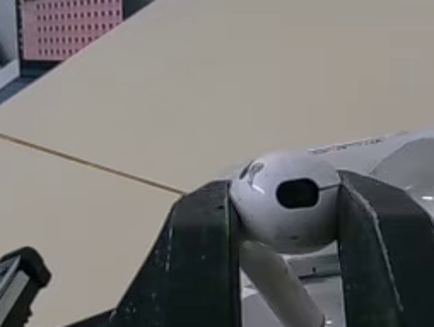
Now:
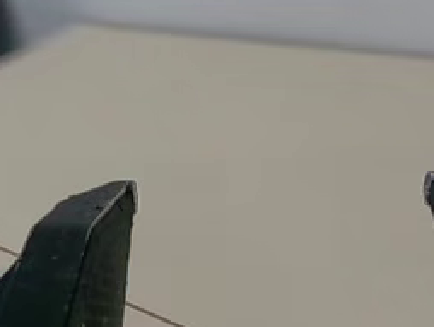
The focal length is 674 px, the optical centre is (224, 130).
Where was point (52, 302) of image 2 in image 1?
on the gripper
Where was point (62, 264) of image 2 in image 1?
on the gripper
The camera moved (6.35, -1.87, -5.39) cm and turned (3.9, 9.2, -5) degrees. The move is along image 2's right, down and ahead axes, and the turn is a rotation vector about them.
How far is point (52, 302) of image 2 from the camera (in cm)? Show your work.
Same point in image 1: it moves with the camera, so can't triangulate
Depth by eye: about 6.8 cm
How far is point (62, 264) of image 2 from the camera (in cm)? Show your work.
Same point in image 1: it moves with the camera, so can't triangulate
Depth by eye: about 7.3 cm
